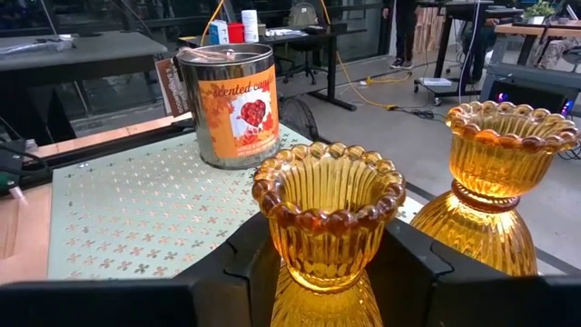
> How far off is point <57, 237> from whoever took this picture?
Point <57, 237> sits about 0.19 m away.
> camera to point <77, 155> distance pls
0.55 m, roughly.
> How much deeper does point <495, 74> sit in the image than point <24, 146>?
That's about 1.75 m.
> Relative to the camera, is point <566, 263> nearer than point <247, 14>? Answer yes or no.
Yes
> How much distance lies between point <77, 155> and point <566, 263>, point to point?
I'd say 1.89 m.
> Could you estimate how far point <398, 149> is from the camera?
Roughly 2.30 m.
